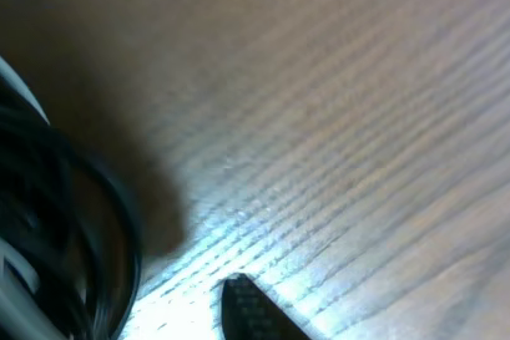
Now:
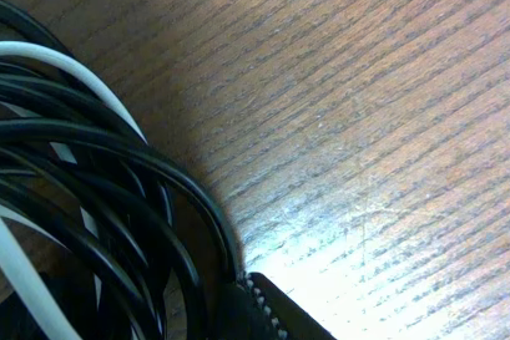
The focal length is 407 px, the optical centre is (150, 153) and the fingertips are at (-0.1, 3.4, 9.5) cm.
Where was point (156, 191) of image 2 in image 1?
[54, 161]
